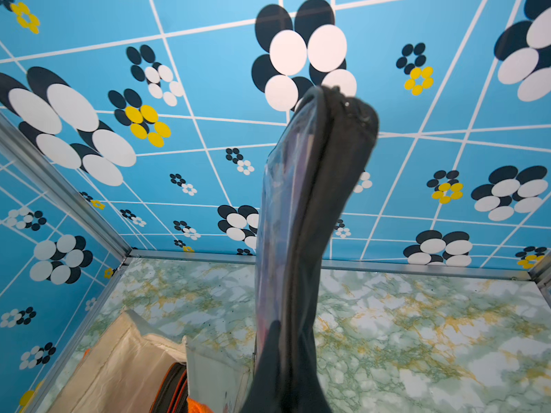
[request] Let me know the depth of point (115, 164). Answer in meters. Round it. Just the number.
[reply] 0.53
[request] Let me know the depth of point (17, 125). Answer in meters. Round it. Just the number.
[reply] 0.50
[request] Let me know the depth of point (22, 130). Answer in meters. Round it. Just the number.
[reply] 0.50
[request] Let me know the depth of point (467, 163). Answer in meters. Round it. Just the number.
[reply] 0.40
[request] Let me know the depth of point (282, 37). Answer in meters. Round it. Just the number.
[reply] 0.32
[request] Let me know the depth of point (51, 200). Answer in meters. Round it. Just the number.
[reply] 0.60
